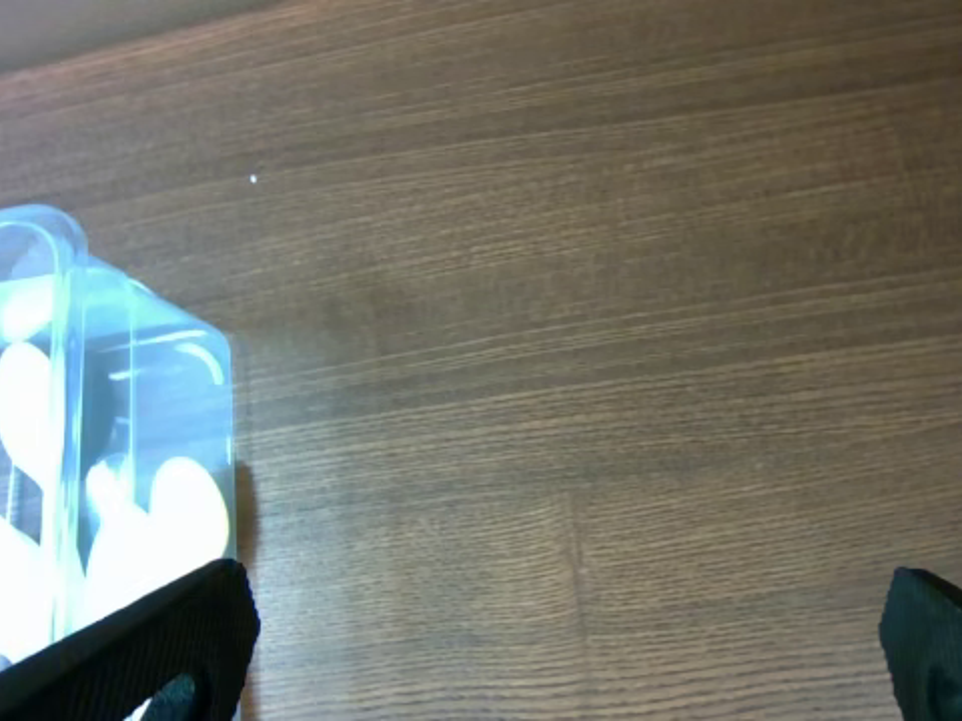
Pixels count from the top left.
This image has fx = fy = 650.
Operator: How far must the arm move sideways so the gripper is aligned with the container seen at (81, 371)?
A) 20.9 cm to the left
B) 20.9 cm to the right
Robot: A
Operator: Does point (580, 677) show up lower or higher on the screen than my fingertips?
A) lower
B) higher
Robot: A
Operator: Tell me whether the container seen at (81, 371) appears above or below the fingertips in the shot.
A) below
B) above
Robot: B
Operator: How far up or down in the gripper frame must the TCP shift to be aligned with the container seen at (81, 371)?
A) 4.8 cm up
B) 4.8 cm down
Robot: B
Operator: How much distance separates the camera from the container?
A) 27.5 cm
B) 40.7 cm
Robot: A
